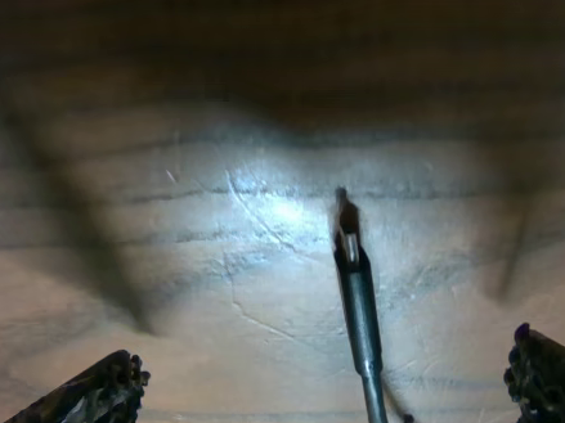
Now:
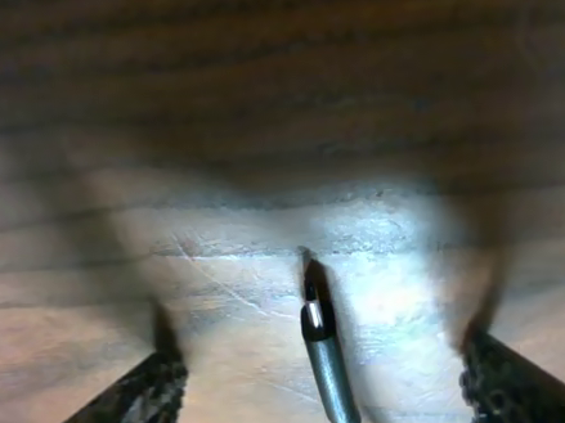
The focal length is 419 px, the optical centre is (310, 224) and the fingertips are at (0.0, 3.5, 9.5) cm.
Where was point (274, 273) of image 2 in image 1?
[312, 215]
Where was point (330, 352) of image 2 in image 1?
[361, 287]
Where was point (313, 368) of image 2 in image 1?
[345, 303]
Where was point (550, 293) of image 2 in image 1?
[554, 247]
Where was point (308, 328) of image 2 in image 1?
[343, 263]
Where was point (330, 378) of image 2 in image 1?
[360, 310]
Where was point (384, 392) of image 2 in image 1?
[396, 353]
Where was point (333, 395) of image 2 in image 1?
[362, 329]
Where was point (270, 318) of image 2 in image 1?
[302, 264]
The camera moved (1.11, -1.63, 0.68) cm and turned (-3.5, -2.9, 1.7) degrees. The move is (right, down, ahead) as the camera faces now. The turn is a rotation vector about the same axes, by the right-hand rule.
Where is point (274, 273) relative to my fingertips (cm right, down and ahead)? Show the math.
Match in image 1: (312, 215)
Lens distortion: small
With the camera's turn undone = (312, 215) rotated by (3.5, 2.9, -1.7) degrees = (333, 189)
Shift in y = 189 - 273 = -84 px
Pixels from centre = 189 - 224 = -35 px
Depth = (focal length * move down - pixels from centre * move ahead) / shift = (419 * (-1.63) - (-35) * 0.68) / (-84) = (-682.97 - (-23.8)) / (-84) = -659.17 / (-84) = 7.8 cm
Right of the camera = (x - centre x) * depth / focal length = (274 - 310) * 7.8 / 419 = -0.7 cm
Down from the camera = (y - centre y) * depth / focal length = (273 - 224) * 7.8 / 419 = 0.9 cm
From the fingertips = (right, down, depth) - fingertips = (-0.7, 0.9, 7.8) - (0.0, 3.5, 9.5) = (-0.7, -2.6, -1.7) cm
Between the fingers? no
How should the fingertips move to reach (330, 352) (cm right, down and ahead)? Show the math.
Match in image 1: (361, 287)
Lens distortion: small
With the camera's turn undone = (361, 287) rotated by (3.5, 2.9, -1.7) degrees = (384, 260)
Shift in y = 260 - 352 = -92 px
Pixels from centre = 260 - 224 = 36 px
Depth = (focal length * move down - pixels from centre * move ahead) / shift = (419 * (-1.63) - 36 * 0.68) / (-92) = (-682.97 - 24.48) / (-92) = -707.45 / (-92) = 7.7 cm
Right of the camera = (x - centre x) * depth / focal length = (330 - 310) * 7.7 / 419 = 0.4 cm
Down from the camera = (y - centre y) * depth / focal length = (352 - 224) * 7.7 / 419 = 2.4 cm
From the fingertips = (right, down, depth) - fingertips = (0.4, 2.4, 7.7) - (0.0, 3.5, 9.5) = (0.4, -1.1, -1.8) cm
Between the fingers? maybe
